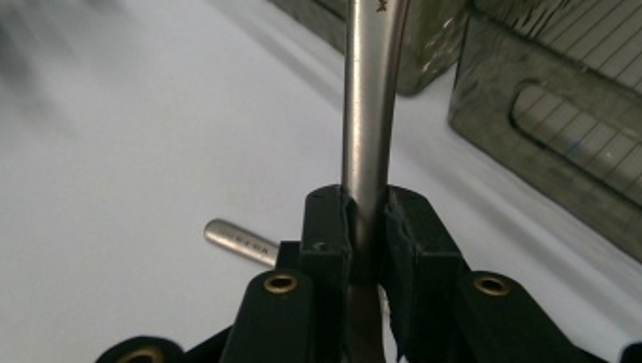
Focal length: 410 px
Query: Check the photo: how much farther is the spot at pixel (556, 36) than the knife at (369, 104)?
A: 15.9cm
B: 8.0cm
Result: A
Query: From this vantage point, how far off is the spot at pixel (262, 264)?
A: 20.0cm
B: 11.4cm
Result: A
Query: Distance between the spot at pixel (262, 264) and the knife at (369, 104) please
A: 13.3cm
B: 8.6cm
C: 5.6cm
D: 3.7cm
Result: A
